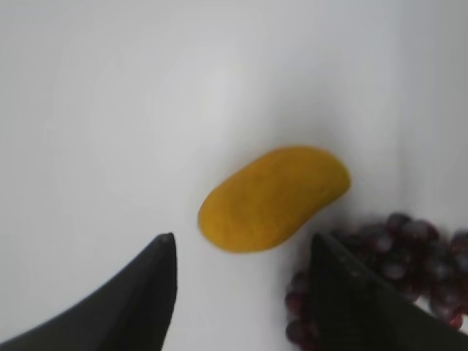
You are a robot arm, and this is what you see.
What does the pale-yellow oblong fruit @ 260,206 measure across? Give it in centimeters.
I'd put it at 6.1cm.
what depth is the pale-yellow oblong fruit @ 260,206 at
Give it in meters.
I'd say 0.269m.
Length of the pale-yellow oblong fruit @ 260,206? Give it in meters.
0.112m.
